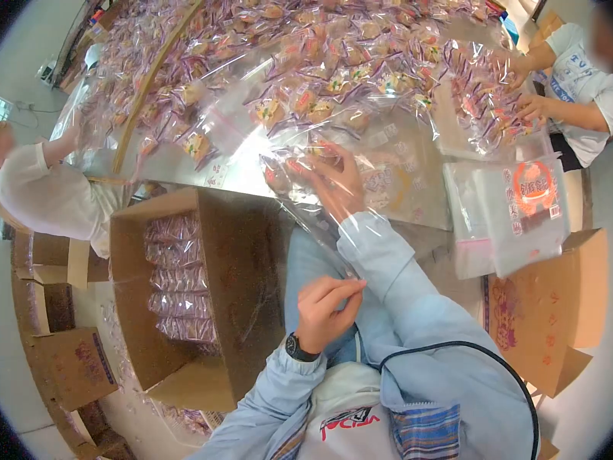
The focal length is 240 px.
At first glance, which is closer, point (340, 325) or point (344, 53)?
point (340, 325)

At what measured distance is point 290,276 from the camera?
1.823 feet

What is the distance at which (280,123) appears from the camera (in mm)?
476

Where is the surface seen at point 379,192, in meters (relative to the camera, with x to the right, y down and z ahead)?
(0.141, -0.072, 0.439)

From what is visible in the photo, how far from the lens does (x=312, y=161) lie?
40.7 centimetres

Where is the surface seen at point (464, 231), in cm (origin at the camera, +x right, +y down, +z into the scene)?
(30.7, 0.4, 38.7)

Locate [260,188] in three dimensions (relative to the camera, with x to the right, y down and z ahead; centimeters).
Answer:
(-9.7, -8.8, 48.8)

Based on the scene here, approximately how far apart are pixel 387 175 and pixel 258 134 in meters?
0.287

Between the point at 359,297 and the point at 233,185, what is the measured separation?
34.5cm

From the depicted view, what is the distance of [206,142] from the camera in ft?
1.507

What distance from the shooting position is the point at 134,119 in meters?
0.353

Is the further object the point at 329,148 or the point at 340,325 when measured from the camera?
the point at 329,148

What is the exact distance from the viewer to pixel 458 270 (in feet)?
1.289

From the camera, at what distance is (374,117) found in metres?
0.453

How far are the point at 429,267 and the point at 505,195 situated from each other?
711 mm

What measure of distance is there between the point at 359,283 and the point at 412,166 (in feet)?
0.922

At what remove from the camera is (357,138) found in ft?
1.449

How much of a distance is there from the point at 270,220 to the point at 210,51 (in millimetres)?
783

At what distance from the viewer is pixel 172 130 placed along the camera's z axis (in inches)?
18.63

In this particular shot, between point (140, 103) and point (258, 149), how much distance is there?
29.6 centimetres
